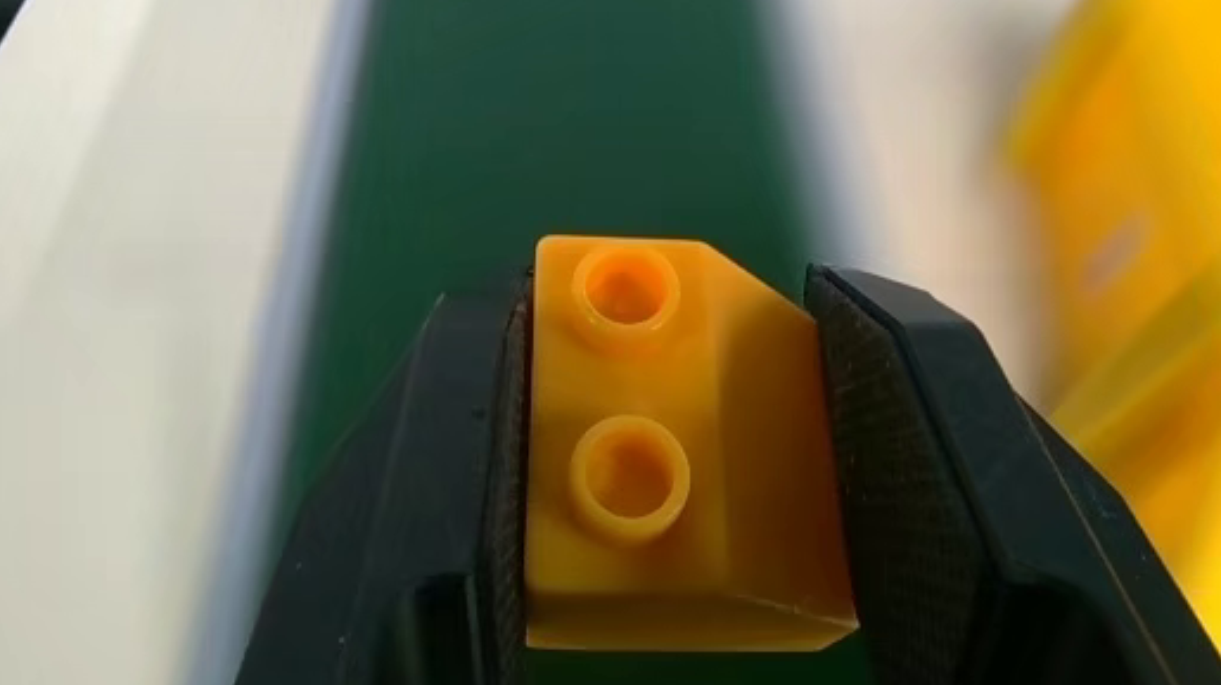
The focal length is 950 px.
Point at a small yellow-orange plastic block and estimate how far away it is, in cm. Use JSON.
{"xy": [681, 468], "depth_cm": 8.1}
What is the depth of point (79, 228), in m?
0.241
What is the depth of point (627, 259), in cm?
9.8
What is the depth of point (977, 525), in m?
0.062
